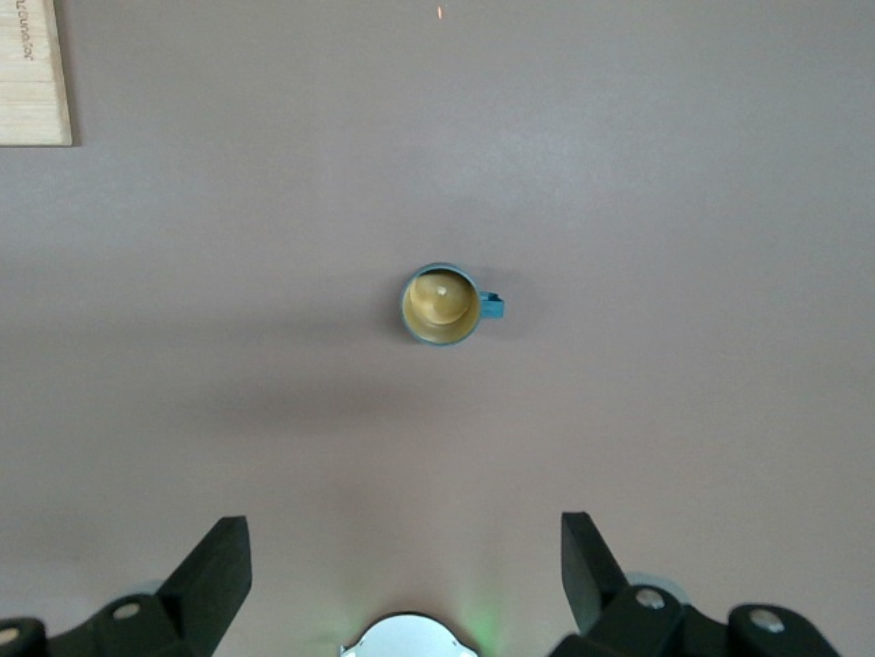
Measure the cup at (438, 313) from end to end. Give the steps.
Actual size ≈ 9.0 cm
Endpoints: (415, 338), (472, 280)
Size in pixels = √((472 - 415)² + (338 - 280)²) = 81 px
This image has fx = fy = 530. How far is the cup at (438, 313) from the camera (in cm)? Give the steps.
Depth = focal length · actual size / size in pixels = 530 · 9.0 / 81 = 58.9 cm
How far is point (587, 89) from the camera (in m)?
0.577
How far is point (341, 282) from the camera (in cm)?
62.2
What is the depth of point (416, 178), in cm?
59.9
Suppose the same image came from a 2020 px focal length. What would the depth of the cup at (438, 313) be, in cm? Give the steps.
Depth = focal length · actual size / size in pixels = 2020 · 9.0 / 81 = 224.4 cm
